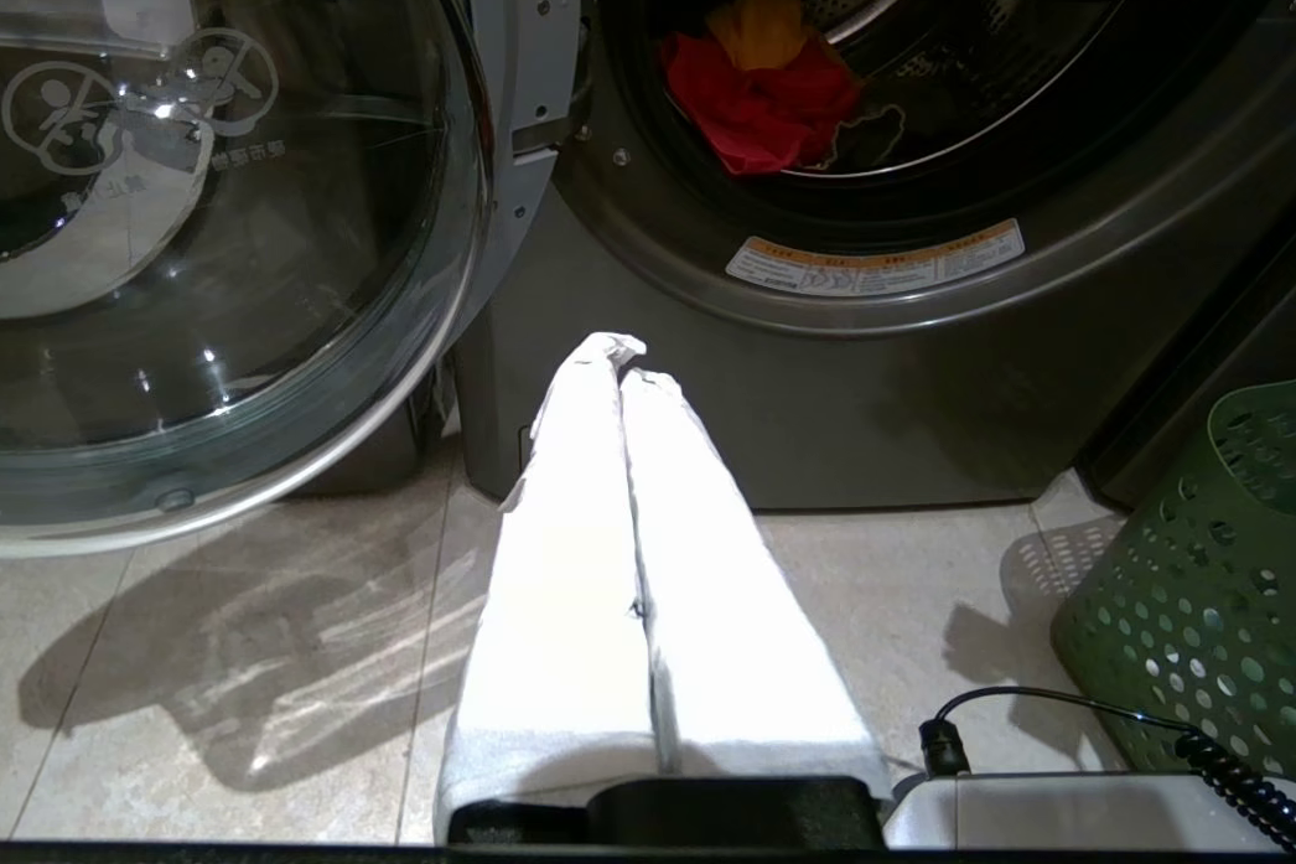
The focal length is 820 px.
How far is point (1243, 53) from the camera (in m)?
0.54
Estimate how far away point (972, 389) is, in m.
0.74
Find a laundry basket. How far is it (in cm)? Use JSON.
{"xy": [1195, 624], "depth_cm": 60.4}
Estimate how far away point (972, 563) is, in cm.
84.9
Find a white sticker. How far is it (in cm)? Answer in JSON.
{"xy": [793, 270], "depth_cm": 66.4}
